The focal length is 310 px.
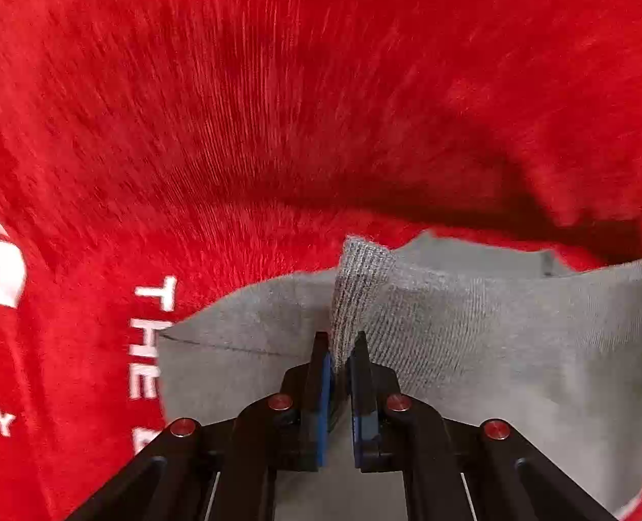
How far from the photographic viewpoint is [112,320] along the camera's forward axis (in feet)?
0.57

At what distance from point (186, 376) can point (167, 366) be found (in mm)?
12

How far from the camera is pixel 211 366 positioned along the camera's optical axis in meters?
0.13

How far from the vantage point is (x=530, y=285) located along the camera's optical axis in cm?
15.8

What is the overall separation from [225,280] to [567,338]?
0.730 ft

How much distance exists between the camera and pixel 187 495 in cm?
4.8

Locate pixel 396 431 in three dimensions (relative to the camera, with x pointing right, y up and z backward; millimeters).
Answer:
(18, -42, -68)

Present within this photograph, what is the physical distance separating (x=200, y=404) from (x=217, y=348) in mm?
29

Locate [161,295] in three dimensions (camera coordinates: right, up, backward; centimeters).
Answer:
(-10.1, -2.2, -18.2)

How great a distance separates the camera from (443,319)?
0.477 ft

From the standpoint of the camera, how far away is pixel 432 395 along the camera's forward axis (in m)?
0.14

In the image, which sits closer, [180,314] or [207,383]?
[207,383]

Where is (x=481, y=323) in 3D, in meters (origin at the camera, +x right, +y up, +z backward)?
(0.084, -0.033, -0.149)

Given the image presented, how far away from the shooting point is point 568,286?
0.16 meters

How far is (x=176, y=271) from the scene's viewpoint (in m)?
0.19

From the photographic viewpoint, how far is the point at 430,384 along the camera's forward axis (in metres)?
0.14

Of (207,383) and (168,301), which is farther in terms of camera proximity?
(168,301)

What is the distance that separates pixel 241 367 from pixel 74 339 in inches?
5.53

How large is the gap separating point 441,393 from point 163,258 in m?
0.18

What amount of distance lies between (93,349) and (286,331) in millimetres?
142
